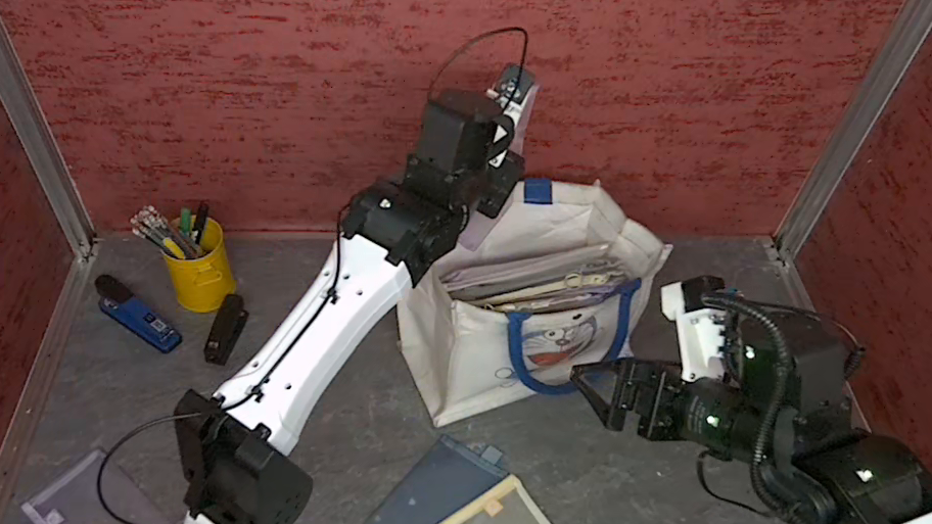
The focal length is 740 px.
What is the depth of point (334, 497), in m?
0.943
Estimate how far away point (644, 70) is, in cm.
102.2
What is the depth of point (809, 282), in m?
1.230
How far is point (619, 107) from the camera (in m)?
1.063
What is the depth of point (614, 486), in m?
0.956
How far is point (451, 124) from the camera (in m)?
0.608
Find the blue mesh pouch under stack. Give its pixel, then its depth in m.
(451, 473), 0.961 m
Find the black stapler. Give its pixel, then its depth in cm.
(233, 315), 110.2 cm
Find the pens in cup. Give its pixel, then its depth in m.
(180, 238), 1.048 m
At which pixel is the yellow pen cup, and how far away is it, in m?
(202, 282), 1.075 m
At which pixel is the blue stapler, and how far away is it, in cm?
(115, 299), 109.1 cm
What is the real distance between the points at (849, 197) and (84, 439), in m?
1.163
